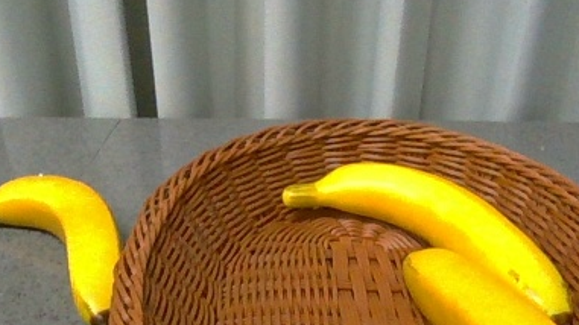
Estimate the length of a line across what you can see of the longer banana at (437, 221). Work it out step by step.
Real span ≈ 15.7 cm
Endpoints: (326, 175), (557, 272)
Span in pixels = √((557 − 326)² + (272 − 175)²) = 251 px
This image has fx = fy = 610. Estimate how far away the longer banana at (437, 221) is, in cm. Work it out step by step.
Depth = focal length × real span ÷ span in pixels = 610 × 15.7 ÷ 251 = 38.2 cm
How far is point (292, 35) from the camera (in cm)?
60.8
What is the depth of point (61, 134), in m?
0.605
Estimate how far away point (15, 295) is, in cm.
37.1
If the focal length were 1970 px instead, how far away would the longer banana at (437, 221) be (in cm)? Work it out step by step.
Depth = focal length × real span ÷ span in pixels = 1970 × 15.7 ÷ 251 = 123.2 cm
